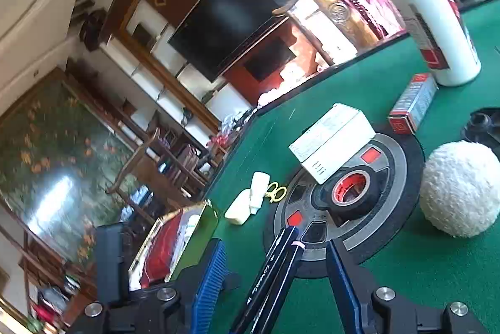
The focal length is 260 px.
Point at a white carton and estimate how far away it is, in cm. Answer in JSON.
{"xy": [342, 131], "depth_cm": 30.8}
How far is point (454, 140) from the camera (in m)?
0.218
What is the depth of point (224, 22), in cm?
201.8
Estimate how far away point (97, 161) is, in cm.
276.6
